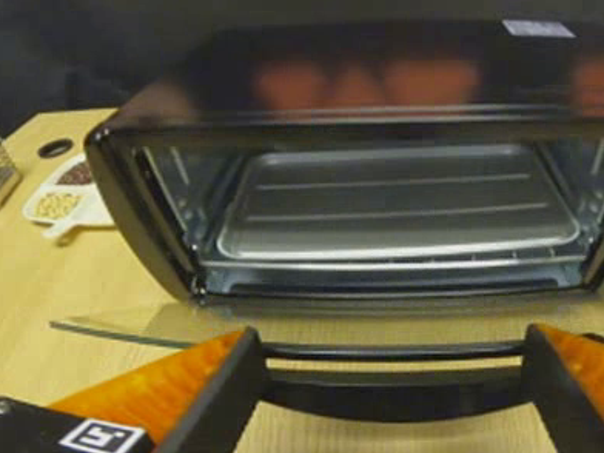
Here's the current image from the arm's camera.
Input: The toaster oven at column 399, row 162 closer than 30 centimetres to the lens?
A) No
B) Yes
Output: A
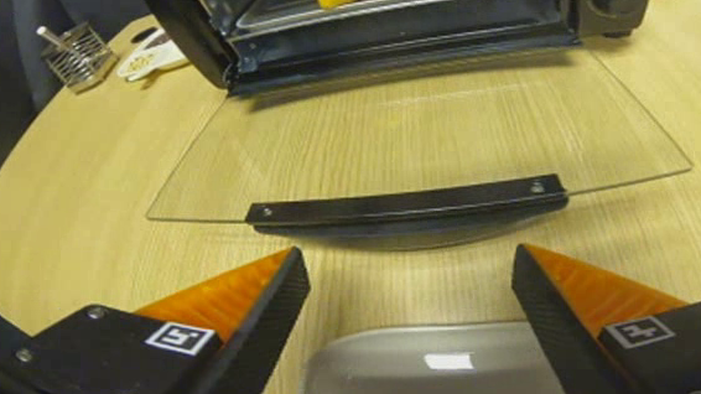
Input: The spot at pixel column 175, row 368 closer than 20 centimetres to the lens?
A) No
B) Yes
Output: B
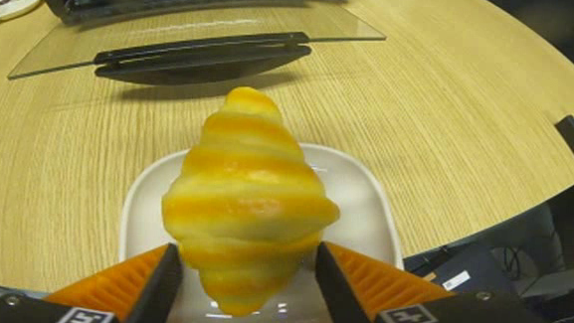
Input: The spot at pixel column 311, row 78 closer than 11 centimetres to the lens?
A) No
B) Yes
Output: A
